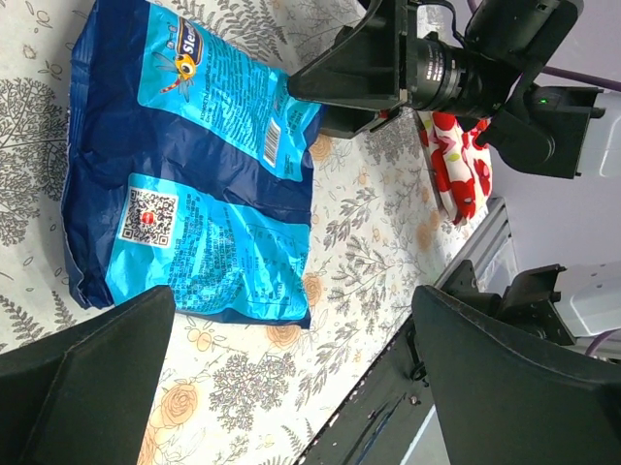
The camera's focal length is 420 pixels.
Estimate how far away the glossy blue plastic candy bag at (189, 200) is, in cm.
24.7
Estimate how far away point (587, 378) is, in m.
0.065
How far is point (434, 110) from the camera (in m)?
0.365
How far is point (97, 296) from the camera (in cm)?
21.2
